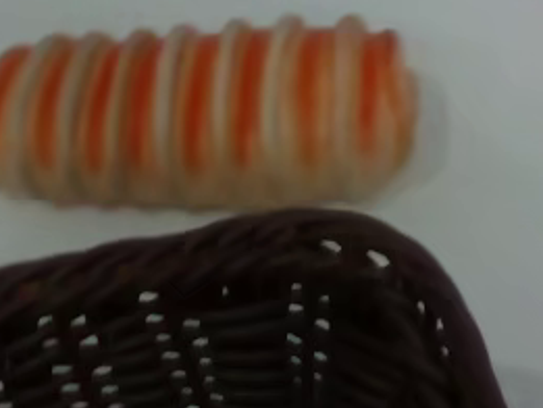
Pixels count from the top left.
Q1. Which object, point (406,140) or point (123,267), has more distance to the camera?
A1. point (406,140)

Q2. Of the two, point (317,48) and point (188,371), which is closest to the camera?
A2. point (188,371)

Q3. Tell me the distance from the viewpoint to point (107,184).
A3. 37.8 centimeters

